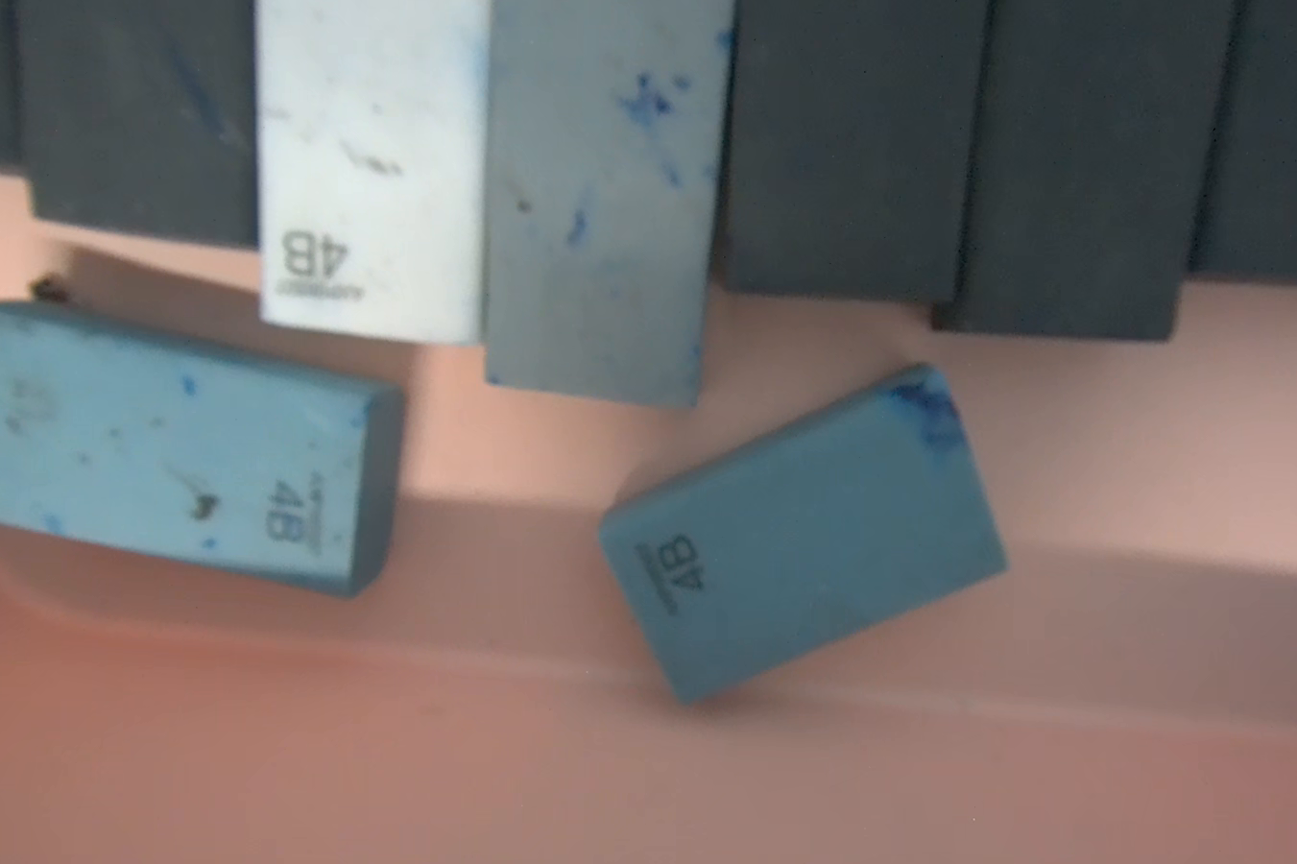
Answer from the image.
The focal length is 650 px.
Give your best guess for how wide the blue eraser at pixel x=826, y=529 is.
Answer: 2.5 centimetres.
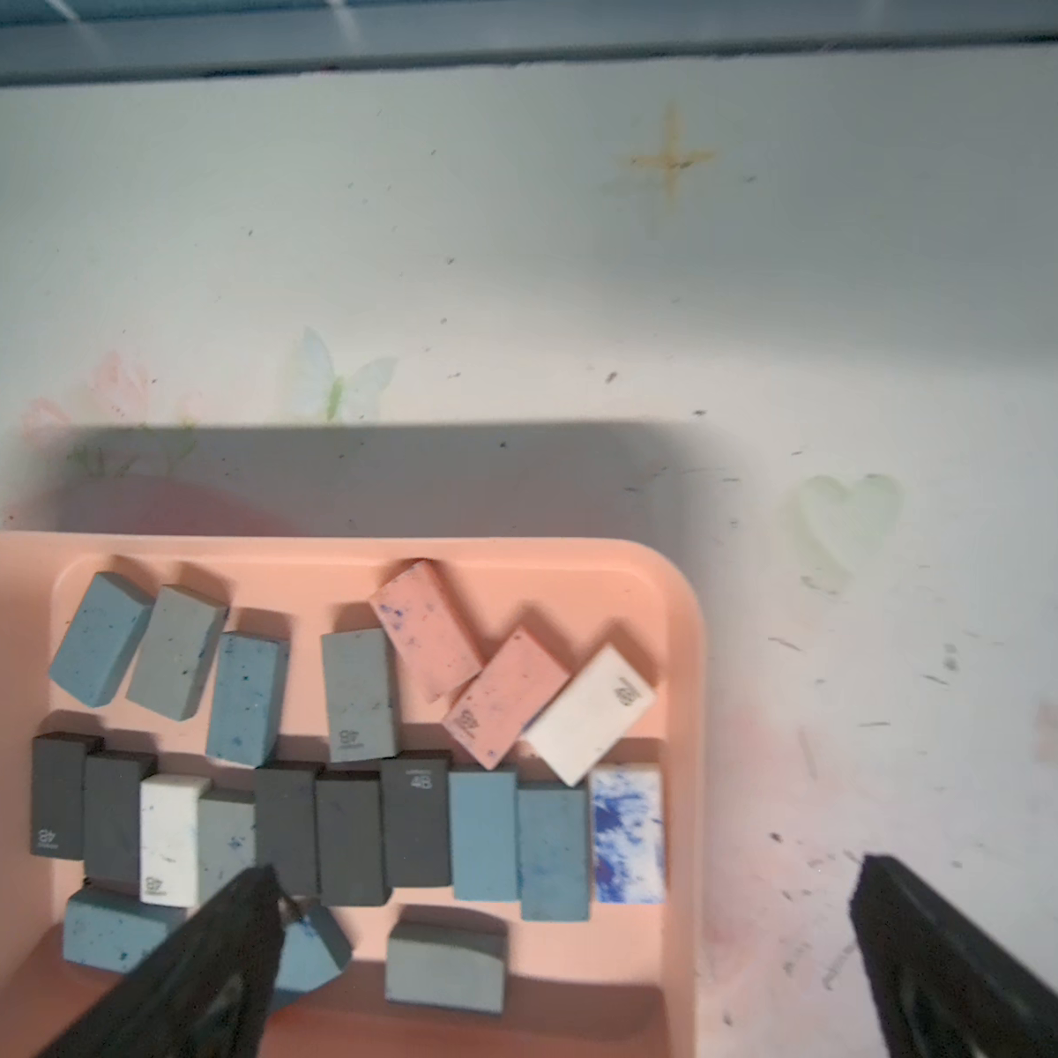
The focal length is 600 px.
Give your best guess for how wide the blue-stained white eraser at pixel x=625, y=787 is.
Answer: 2.5 centimetres.
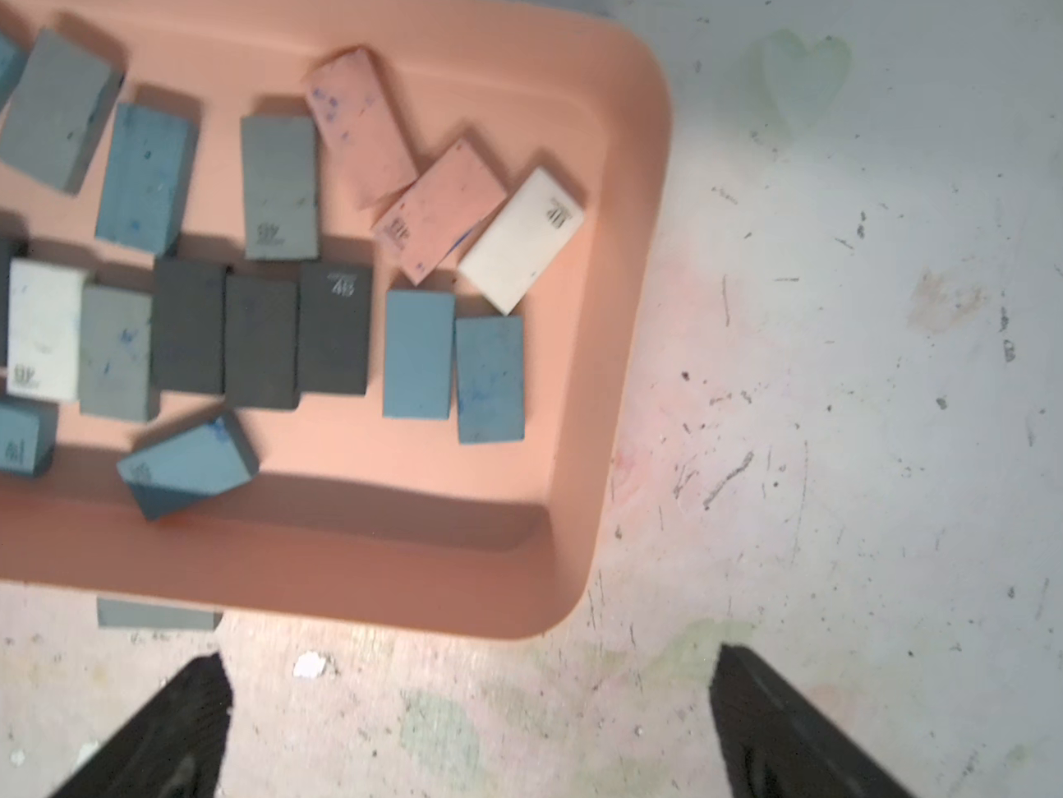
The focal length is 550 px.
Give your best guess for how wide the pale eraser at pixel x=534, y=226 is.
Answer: 2.5 centimetres.
